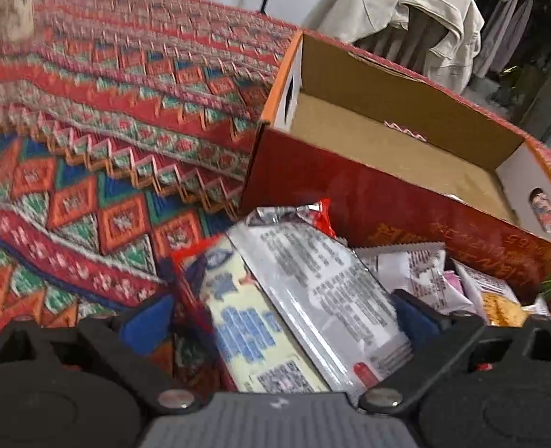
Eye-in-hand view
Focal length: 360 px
The real-world distance between the point at (229, 147) and the point at (55, 117) is approximately 15.0 cm.
The real-world distance between the point at (59, 325) and the point at (269, 11) is approximately 183.5 cm.
The real-world distance between the point at (387, 61) and the point at (505, 57) is approximately 289.9 cm.
From the viewpoint of this photo, the point at (55, 117) is 24.0 cm away.
By my estimate, the point at (229, 147) is 28.0 cm from the camera.
The camera's distance to the point at (269, 11) is greater than its distance to the point at (59, 325) by 144.1 cm.
